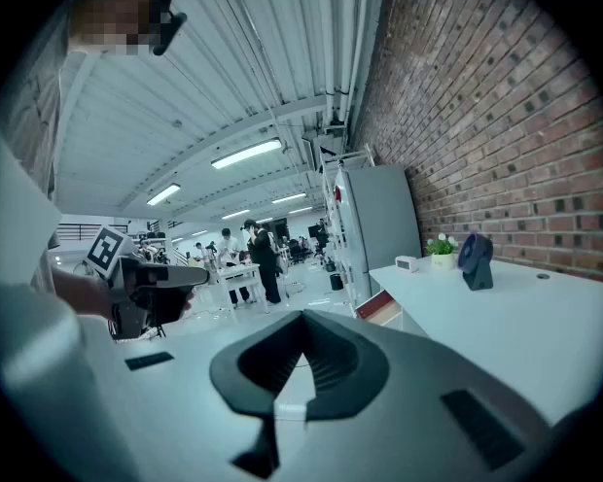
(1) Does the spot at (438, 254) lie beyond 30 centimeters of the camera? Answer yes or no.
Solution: Yes
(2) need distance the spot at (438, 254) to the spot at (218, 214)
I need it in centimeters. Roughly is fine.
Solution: 471 centimeters
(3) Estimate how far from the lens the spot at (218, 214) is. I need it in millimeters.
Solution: 3988 millimeters
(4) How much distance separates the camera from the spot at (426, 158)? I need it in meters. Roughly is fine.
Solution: 0.76 meters
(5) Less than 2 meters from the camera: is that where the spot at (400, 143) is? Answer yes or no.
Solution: Yes
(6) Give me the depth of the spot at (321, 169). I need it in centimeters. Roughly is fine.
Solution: 190 centimeters
